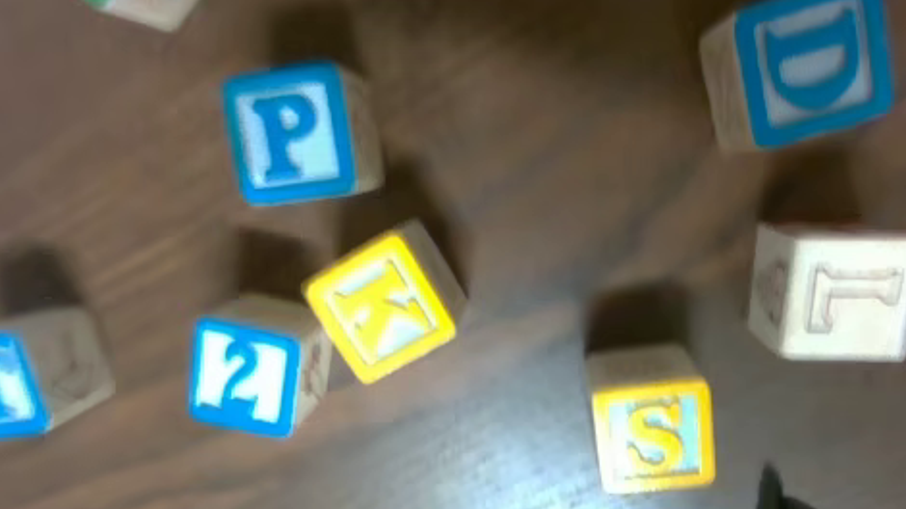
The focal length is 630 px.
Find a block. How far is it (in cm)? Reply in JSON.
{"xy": [797, 51], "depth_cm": 13.6}
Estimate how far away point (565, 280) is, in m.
0.187
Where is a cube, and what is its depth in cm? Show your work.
Pixel: (303, 135)
Edge pixels: (290, 66), (316, 198)
Apparent span = sqrt((316 - 290)^2 + (198 - 66)^2) = 135 px
Actual span: about 3.1 cm
Distance = focal length * actual span / apparent span = 630 * 3.1 / 135 = 14.5 cm
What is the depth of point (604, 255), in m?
0.184
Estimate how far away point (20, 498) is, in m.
0.225
